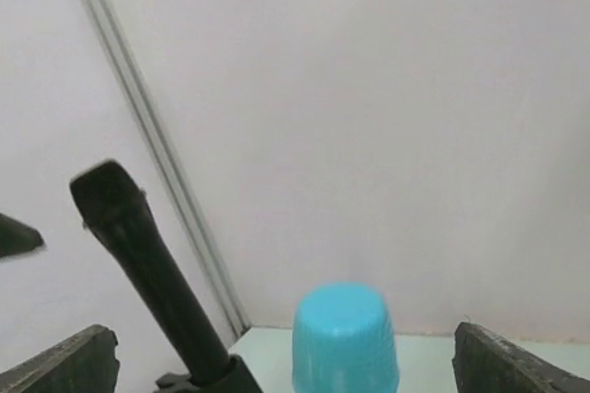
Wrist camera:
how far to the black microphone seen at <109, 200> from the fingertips About 283 millimetres.
